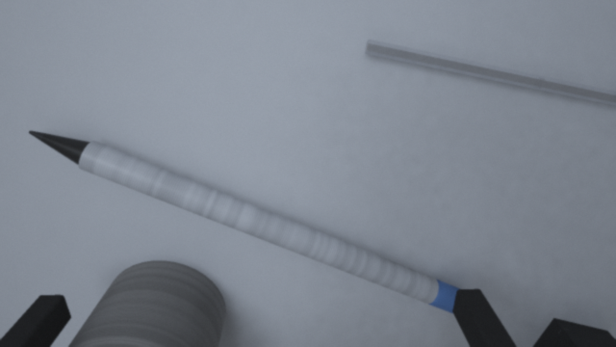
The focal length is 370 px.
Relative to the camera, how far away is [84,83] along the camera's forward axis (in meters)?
0.096

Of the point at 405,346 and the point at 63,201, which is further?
the point at 405,346

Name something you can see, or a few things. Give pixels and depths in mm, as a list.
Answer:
- pen [249,219]: 104 mm
- cylinder [156,309]: 100 mm

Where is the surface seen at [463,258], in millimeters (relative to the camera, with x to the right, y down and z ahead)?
(50, 27, 120)

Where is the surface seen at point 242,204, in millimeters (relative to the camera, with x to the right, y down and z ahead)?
(-19, 9, 105)

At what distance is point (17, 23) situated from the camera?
0.090 metres

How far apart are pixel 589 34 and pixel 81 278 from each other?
16.1cm

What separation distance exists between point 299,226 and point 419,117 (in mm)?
45

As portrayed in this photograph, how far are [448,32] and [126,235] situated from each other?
0.352 feet

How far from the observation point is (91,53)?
93 mm

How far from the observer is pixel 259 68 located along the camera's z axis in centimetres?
9.5

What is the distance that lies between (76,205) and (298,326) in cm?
8.1

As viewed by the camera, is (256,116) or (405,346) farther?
(405,346)

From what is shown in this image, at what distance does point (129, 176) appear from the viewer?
9.8 centimetres

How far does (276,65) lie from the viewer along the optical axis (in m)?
0.095

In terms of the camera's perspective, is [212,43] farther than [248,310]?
No

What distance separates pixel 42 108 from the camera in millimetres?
99

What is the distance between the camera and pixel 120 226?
0.372 ft
